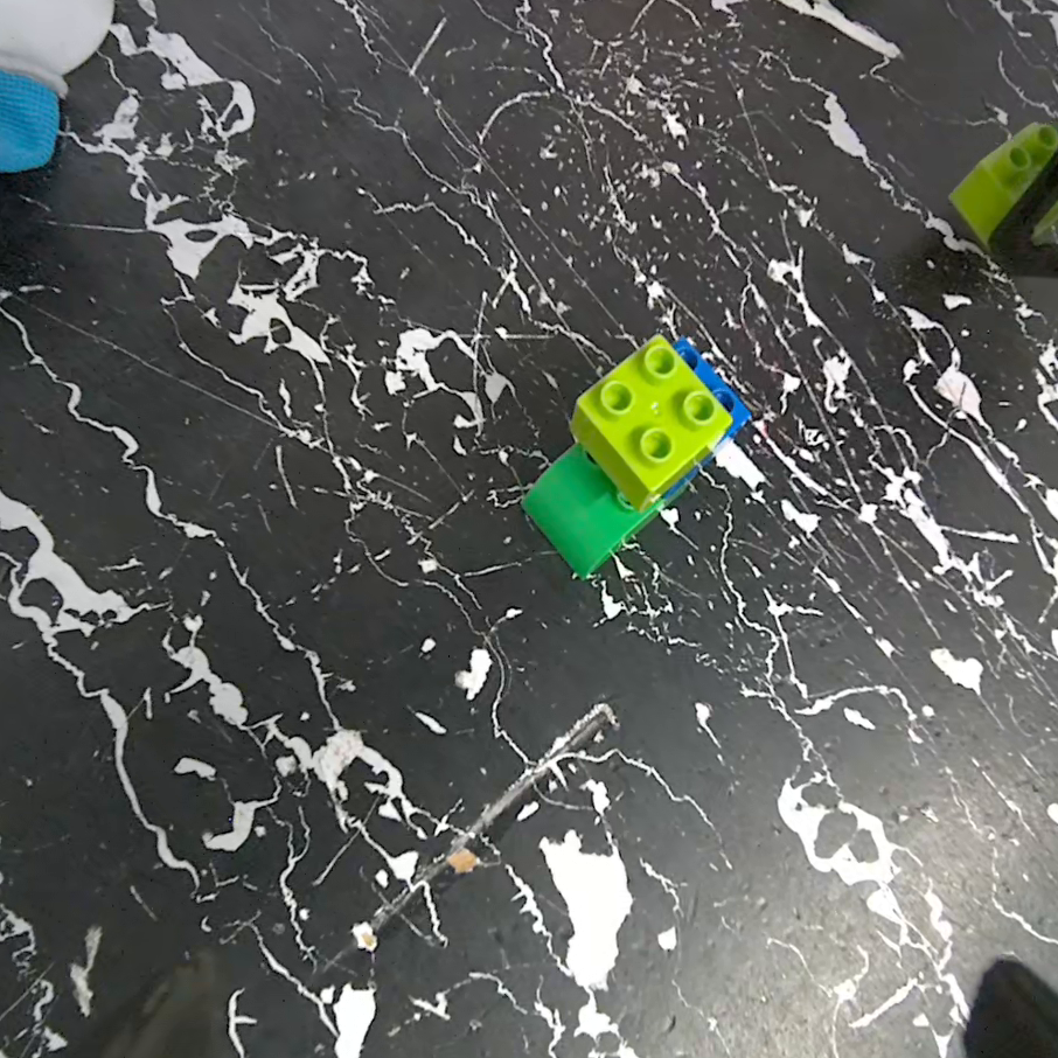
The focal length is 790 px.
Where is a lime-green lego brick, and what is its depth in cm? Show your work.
Location: (648, 417)
Edge pixels: (599, 466), (699, 382)
Span in pixels = √((699 - 599)² + (466 - 382)²) = 131 px
True span ≈ 3.5 cm
Distance from the camera = focal length · true span / span in pixels = 790 · 3.5 / 131 = 21.1 cm
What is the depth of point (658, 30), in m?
0.311
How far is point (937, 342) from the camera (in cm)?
29.6
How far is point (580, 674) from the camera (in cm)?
25.2
